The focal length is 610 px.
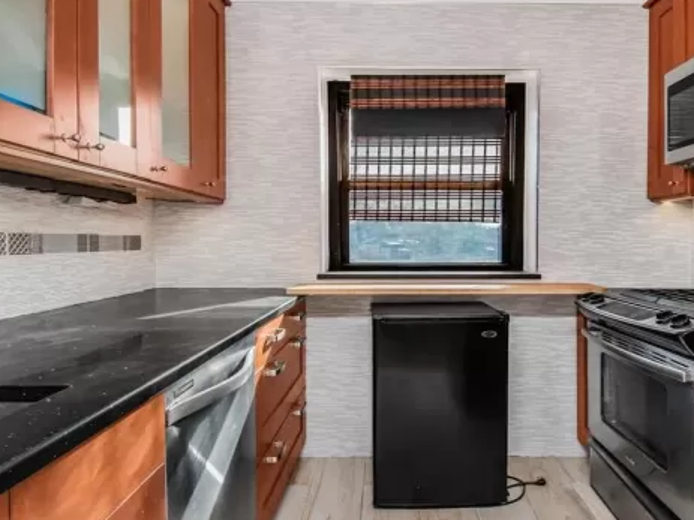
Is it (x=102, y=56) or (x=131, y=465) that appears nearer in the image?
(x=131, y=465)

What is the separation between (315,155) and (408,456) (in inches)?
60.4

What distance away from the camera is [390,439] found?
253cm

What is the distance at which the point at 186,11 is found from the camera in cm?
254

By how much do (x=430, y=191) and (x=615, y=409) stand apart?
1.38 m

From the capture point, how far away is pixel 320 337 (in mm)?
3160

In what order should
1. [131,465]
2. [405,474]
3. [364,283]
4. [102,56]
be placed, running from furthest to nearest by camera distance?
[364,283] > [405,474] > [102,56] > [131,465]

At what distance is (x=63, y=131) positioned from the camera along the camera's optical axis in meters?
1.55

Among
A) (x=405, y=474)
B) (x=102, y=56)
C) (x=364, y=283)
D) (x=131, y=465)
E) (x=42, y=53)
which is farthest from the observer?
(x=364, y=283)

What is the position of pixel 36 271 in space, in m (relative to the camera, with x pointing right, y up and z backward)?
(-1.02, -0.04, -2.07)

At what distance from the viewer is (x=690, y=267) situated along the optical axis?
304cm

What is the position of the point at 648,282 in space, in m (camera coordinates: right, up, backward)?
(1.55, -0.12, -3.08)

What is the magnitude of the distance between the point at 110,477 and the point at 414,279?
232 centimetres

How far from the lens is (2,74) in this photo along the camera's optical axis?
1328mm

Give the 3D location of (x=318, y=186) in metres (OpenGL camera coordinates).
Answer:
(-0.14, 0.37, -3.14)

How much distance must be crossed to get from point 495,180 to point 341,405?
55.8 inches

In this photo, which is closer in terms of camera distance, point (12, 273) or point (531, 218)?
point (12, 273)

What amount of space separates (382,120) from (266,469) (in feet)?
5.97

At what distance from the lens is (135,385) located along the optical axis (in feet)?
3.50

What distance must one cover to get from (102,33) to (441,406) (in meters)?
1.81

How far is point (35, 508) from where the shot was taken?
2.52ft

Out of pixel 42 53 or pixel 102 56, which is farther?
pixel 102 56

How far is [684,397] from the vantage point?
1865 millimetres
